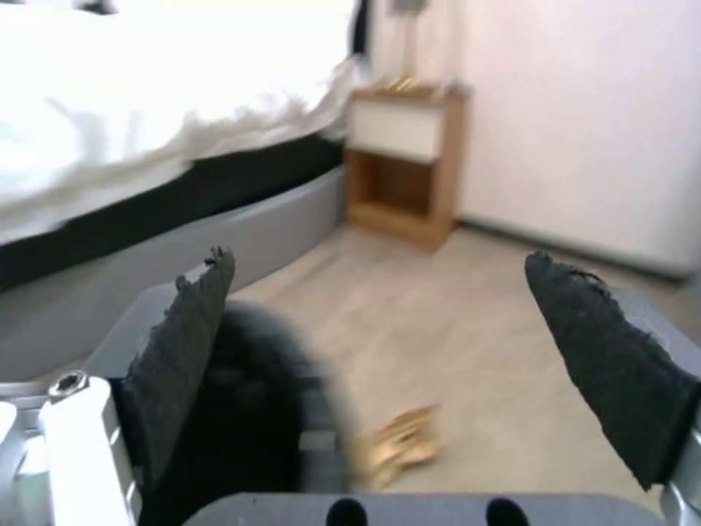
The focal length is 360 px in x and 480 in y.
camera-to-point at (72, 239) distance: 74.5 cm
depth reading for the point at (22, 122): 59.9 cm
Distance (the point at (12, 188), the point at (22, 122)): 8.5 cm
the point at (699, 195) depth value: 117.4 cm
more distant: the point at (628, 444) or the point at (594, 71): the point at (594, 71)
